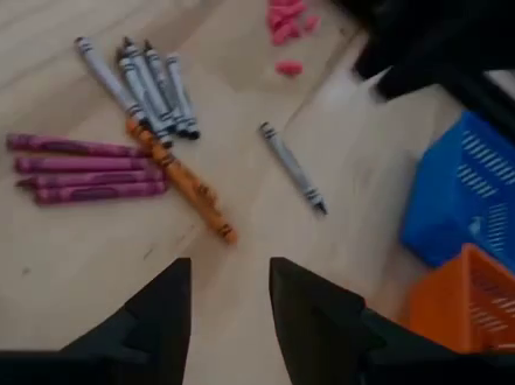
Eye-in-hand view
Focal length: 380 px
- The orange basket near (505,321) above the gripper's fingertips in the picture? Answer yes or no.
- no
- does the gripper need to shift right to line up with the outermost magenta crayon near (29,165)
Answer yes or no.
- no
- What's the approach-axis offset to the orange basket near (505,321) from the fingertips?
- 15.6 centimeters
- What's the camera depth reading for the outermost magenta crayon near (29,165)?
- 22.1 centimeters
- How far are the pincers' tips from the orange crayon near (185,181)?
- 15.3 centimeters
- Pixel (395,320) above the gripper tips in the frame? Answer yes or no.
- no
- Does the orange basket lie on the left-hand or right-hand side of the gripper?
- right
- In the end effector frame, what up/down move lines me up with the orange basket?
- down: 12.8 centimeters
